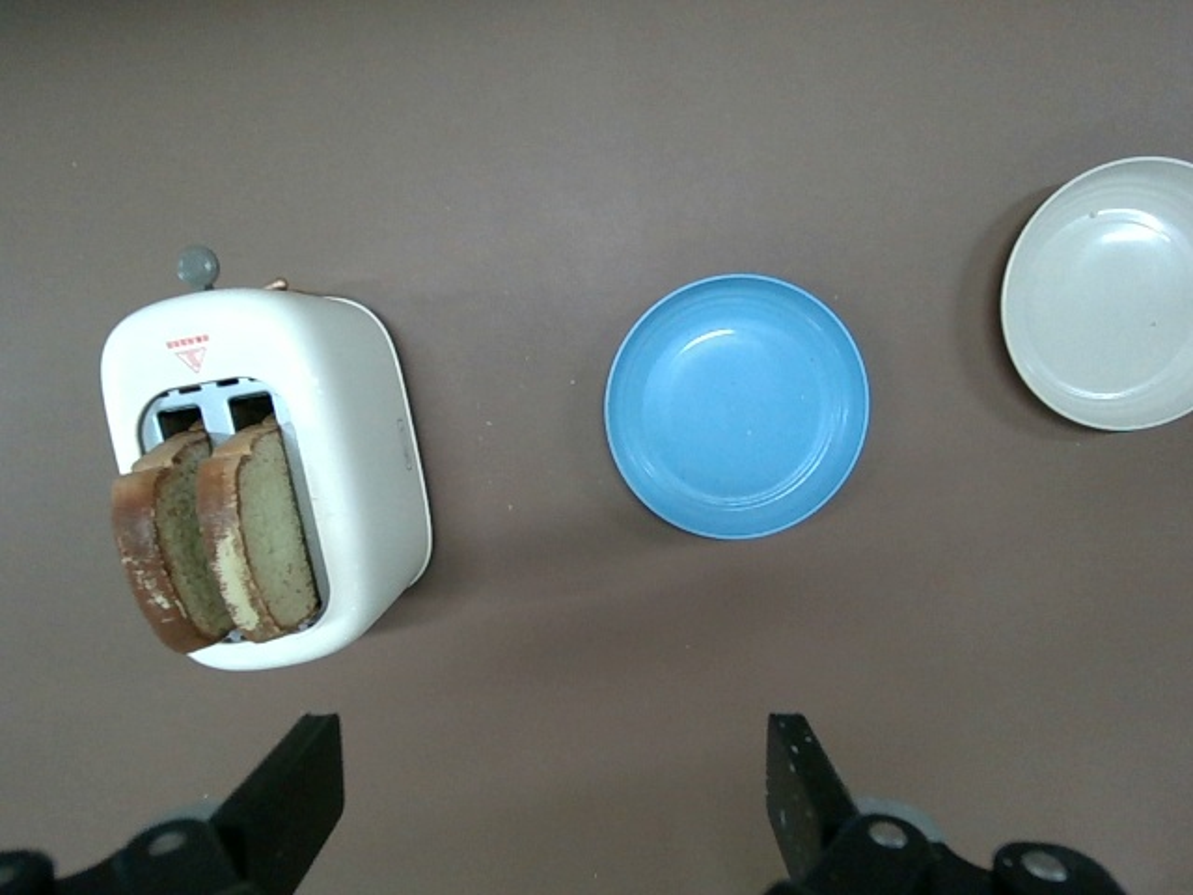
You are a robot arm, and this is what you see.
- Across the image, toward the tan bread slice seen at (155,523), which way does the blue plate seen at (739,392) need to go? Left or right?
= left
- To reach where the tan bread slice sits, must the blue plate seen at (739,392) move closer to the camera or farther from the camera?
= closer
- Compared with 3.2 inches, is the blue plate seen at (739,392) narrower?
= no
